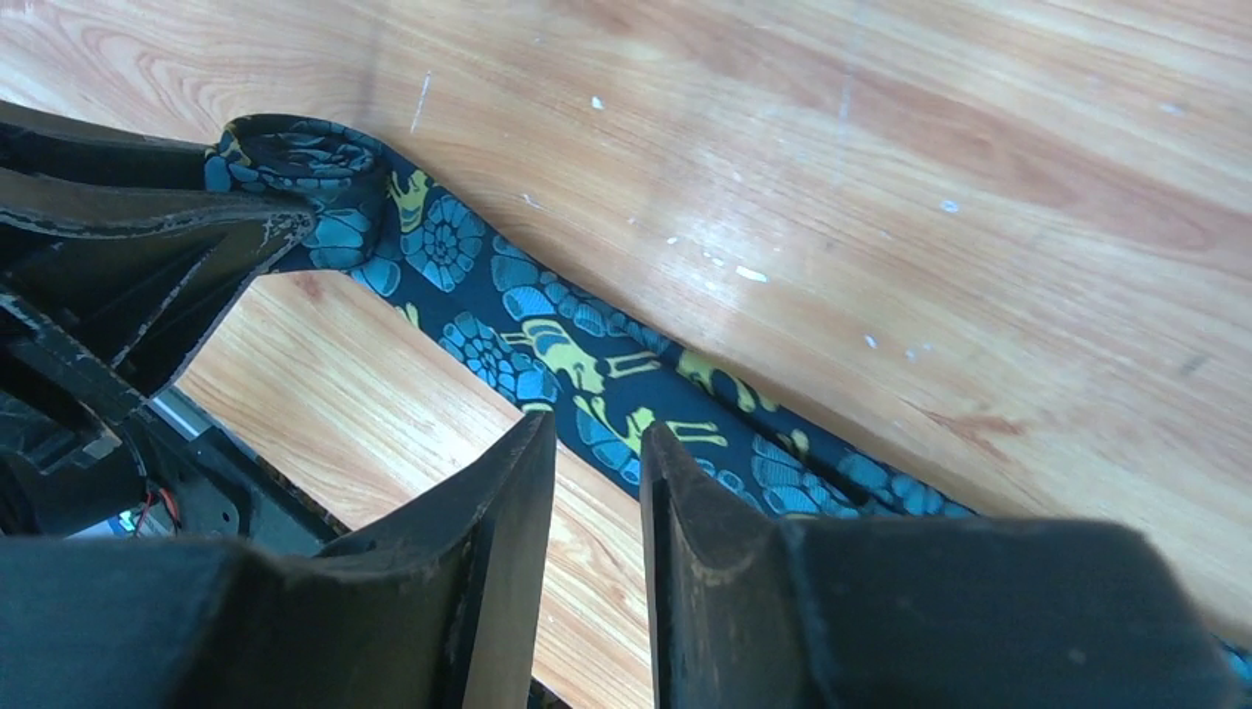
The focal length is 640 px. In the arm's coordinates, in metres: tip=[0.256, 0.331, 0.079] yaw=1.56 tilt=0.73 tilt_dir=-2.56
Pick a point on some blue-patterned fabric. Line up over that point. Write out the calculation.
Blue-patterned fabric: pixel (558, 350)
Where the gripper would land: (684, 361)
Offset right in the image ≈ -0.042 m
Offset up in the image ≈ 0.001 m
Image right, in the arm's axes = (cos(yaw), sin(yaw)) = (cos(1.56), sin(1.56)) = (0.011, 1.000)
Image up, in the arm's axes = (-sin(yaw), cos(yaw)) = (-1.000, 0.011)
Move = offset right × image right + offset up × image up = -0.042 × (0.011, 1.000) + 0.001 × (-1.000, 0.011) = (-0.001, -0.042) m
New position = tip + move = (0.256, 0.331) + (-0.001, -0.042) = (0.255, 0.289) m
Length of the move = √((-0.001)² + (-0.042)²) = 0.042 m
Lined up before the move (within 0.02 m)? 0.042 ≥ 0.02, so no
